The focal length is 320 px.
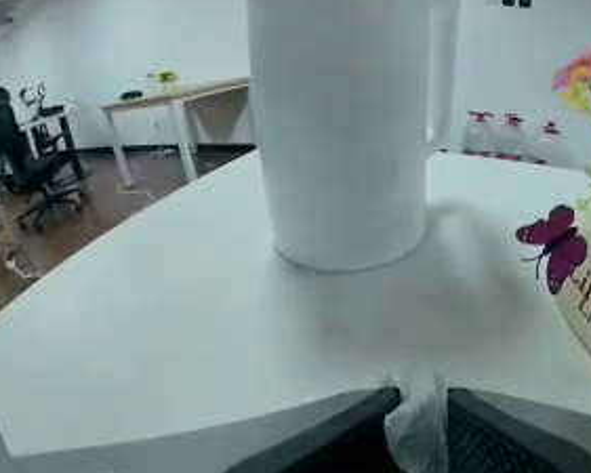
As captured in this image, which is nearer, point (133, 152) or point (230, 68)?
point (230, 68)

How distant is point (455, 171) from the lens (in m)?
0.41

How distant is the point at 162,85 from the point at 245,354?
10.453ft

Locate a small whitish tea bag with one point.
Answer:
(417, 444)

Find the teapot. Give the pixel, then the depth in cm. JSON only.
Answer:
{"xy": [350, 97], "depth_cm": 20.8}

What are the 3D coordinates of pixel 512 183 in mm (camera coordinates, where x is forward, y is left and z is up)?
(357, -284, 75)

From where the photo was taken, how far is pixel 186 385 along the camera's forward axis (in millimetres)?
215

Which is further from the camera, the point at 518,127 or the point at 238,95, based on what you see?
the point at 238,95

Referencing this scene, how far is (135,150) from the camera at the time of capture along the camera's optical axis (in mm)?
4450

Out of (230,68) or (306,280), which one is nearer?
(306,280)

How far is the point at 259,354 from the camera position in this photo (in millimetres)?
224

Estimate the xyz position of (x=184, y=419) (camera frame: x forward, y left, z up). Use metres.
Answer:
(0.193, 0.075, -0.110)

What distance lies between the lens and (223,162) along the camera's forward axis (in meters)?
3.39

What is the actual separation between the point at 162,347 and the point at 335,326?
0.13m

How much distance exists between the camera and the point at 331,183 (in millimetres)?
240

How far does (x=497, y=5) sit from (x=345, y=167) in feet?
8.71

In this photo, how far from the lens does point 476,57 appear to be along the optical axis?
201.2cm

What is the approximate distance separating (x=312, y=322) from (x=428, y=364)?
9.1cm

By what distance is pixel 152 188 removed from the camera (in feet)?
10.16
